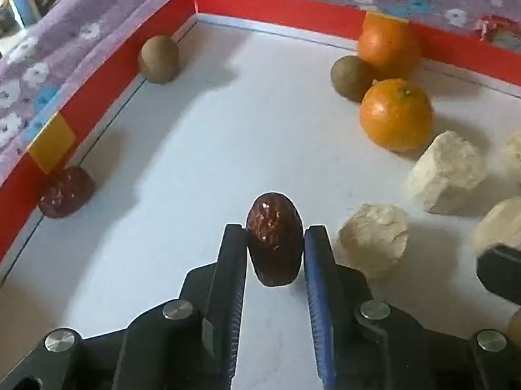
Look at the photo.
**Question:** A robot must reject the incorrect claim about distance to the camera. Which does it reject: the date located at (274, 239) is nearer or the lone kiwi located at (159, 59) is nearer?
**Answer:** The lone kiwi is nearer.

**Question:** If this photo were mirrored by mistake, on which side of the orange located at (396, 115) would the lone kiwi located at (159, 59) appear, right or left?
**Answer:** Right.

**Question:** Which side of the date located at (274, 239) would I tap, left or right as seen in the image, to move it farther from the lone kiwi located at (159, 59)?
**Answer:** Left.

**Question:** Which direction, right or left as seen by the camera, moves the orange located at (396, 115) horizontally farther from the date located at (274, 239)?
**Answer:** Right.

